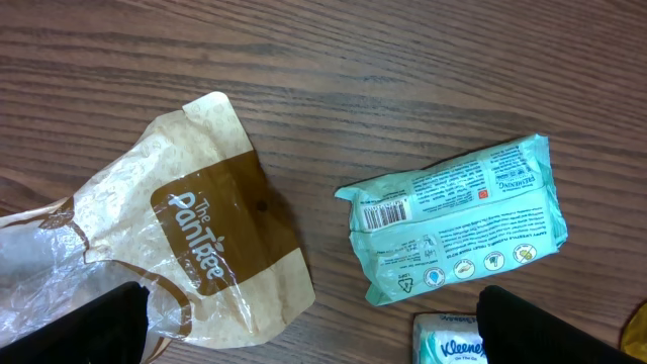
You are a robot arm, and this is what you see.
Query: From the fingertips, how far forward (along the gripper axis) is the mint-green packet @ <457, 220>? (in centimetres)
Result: 9 centimeters
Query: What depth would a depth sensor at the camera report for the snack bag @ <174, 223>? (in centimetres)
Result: 18 centimeters
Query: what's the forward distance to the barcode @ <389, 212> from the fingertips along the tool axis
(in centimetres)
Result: 10 centimeters
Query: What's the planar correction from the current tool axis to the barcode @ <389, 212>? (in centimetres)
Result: 4 centimeters to the right, then 3 centimeters down
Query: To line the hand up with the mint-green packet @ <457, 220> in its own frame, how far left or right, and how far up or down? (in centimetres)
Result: 8 centimeters to the right, then 3 centimeters down
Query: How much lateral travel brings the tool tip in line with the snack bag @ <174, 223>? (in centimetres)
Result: 8 centimeters to the left
